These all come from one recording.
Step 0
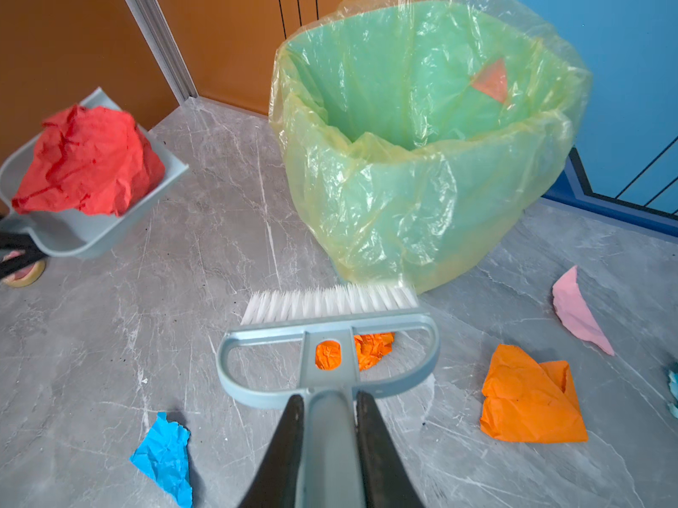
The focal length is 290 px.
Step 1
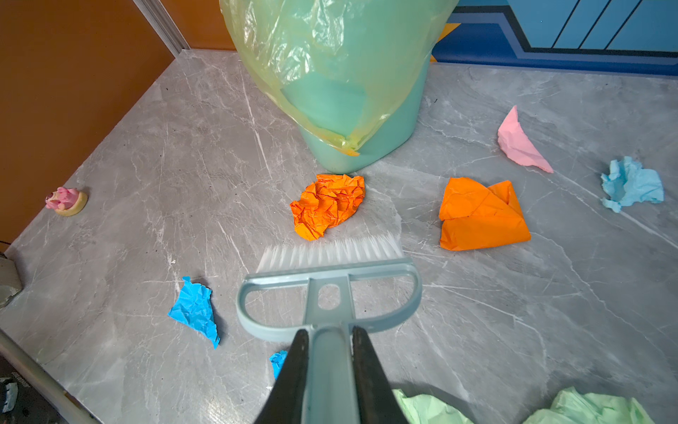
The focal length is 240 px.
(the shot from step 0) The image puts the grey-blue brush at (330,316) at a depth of 13.5 cm.
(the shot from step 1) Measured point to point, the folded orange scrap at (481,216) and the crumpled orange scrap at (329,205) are 20.5 cm apart.
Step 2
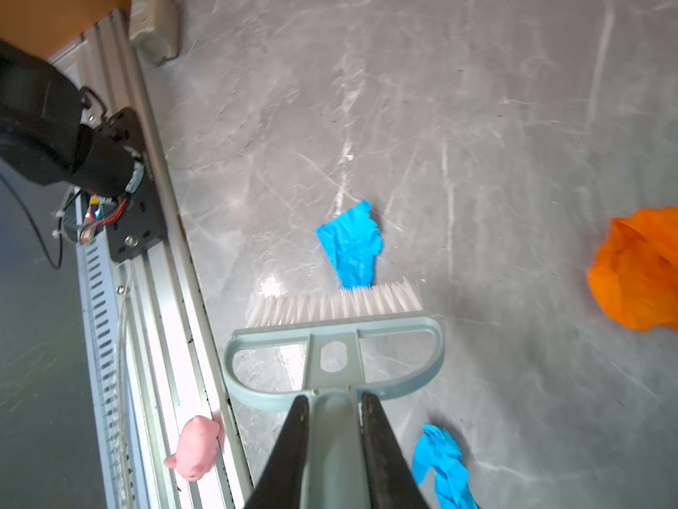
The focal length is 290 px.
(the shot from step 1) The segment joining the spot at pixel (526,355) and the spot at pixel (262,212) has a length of 38.5 cm.
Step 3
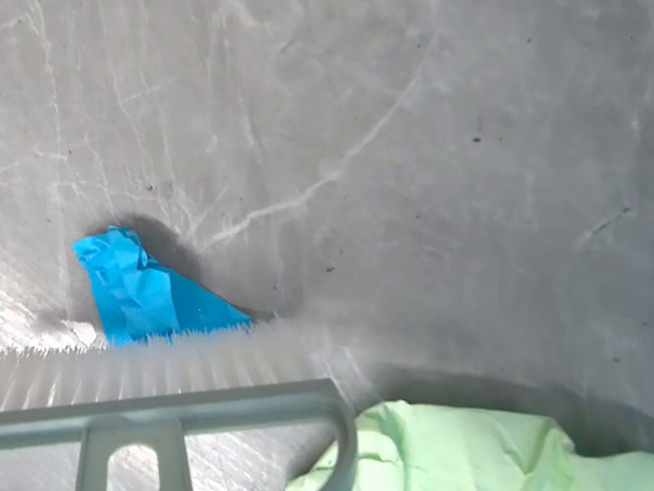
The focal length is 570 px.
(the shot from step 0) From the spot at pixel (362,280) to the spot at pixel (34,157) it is 29.8 cm.
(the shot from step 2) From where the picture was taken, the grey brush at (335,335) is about 13.2 cm away.
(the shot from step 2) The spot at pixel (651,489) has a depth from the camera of 18.9 cm.
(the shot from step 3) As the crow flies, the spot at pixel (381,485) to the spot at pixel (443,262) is 6.9 cm.
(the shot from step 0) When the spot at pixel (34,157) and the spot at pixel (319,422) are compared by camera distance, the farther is the spot at pixel (34,157).
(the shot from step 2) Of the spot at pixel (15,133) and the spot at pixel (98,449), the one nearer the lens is the spot at pixel (15,133).
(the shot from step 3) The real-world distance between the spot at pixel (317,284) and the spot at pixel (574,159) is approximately 8.3 cm.
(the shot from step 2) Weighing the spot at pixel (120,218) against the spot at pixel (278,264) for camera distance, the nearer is the spot at pixel (278,264).
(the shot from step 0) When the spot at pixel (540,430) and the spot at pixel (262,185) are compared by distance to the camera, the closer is the spot at pixel (540,430).
